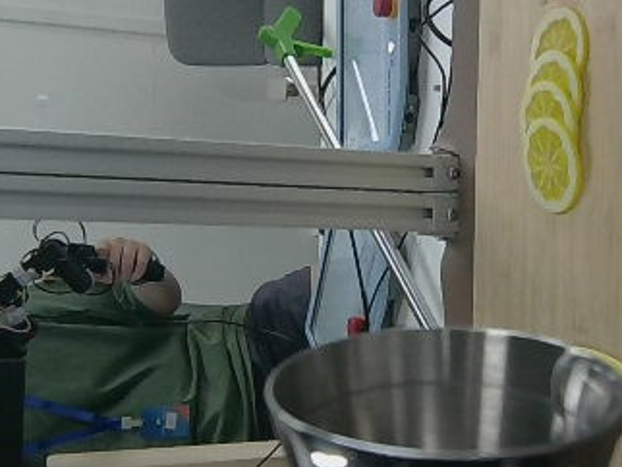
1. What's the spatial distance between pixel <87, 348> and pixel <416, 342> (m)?
1.49
2. Estimate the distance between the camera and pixel <339, 24>. [m]
1.25
3. Say the depth of pixel <87, 348>. [m]
1.64
4. Say how far pixel <111, 379> is from pixel <2, 53>. [m]
1.21
5. whether pixel <356, 303> is farther from the viewer than pixel <416, 342>
Yes or no?
Yes
6. Length of the straight line joining pixel <356, 303> and pixel <339, 24> (m)?
0.40
